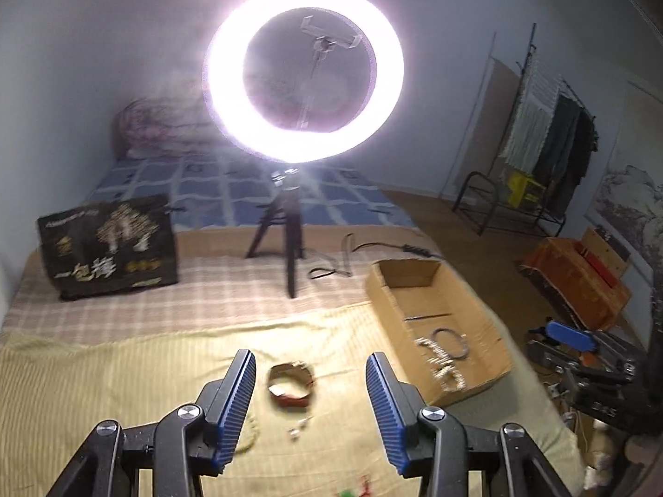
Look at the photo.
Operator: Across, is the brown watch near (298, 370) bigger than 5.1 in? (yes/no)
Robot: No.
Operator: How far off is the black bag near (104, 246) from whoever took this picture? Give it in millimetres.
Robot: I'd say 355 mm.
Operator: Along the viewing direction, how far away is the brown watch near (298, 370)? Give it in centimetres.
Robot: 35.3 cm.
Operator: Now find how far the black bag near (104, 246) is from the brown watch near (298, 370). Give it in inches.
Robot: Just about 13.5 in.
